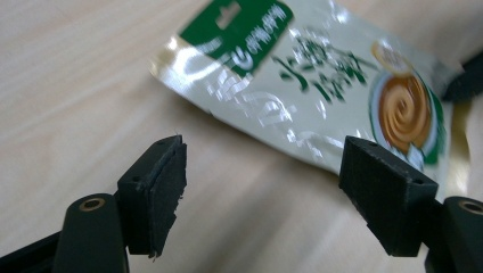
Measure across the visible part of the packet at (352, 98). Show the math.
True span ≈ 17.2 cm
Endpoints: (194, 20), (448, 146)
Apparent span = sqrt((448 - 194)^2 + (146 - 20)^2) = 284 px
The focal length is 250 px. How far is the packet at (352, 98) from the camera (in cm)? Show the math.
Distance from the camera = focal length * true span / apparent span = 250 * 17.2 / 284 = 15.1 cm
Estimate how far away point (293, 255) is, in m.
0.122
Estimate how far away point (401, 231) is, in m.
0.069
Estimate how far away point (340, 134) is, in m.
0.136
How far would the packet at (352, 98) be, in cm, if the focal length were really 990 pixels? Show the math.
Distance from the camera = focal length * true span / apparent span = 990 * 17.2 / 284 = 60.0 cm
